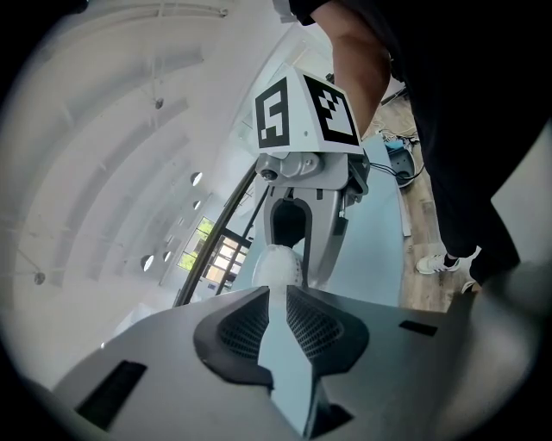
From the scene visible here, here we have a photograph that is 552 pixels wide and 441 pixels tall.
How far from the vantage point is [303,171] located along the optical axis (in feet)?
0.393

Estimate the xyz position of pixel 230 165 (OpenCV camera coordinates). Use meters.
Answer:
(-1.878, -2.289, 5.054)

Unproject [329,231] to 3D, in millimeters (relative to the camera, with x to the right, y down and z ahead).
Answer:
(50, 10, 116)

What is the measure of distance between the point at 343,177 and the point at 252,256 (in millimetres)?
743

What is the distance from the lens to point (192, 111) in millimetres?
2759

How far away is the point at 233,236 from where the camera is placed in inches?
37.45

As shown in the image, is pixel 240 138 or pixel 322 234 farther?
pixel 240 138

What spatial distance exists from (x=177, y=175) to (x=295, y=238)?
18.332 feet

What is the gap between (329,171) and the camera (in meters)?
0.111

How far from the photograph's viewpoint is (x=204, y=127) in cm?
344.3

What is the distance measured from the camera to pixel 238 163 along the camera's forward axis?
4.942 meters

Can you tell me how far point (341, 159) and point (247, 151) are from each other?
5.185 meters

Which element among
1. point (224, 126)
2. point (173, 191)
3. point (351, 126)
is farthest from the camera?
point (173, 191)

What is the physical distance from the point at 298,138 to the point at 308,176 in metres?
0.037

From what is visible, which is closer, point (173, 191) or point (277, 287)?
point (277, 287)

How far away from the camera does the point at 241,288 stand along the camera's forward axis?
0.653 m

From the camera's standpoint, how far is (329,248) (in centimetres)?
12.0
